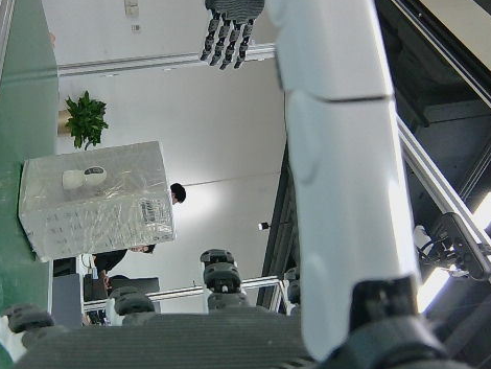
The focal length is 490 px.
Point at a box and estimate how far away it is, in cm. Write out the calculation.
Location: (93, 201)
Edge pixels: (19, 213), (169, 189)
Size in pixels = √((169 − 19)² + (213 − 189)²) = 152 px
True size ≈ 19.5 cm
Depth = focal length × true size ÷ size in pixels = 490 × 19.5 ÷ 152 = 62.9 cm
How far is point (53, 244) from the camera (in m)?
0.667
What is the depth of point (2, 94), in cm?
67.0
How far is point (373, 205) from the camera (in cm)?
19.5
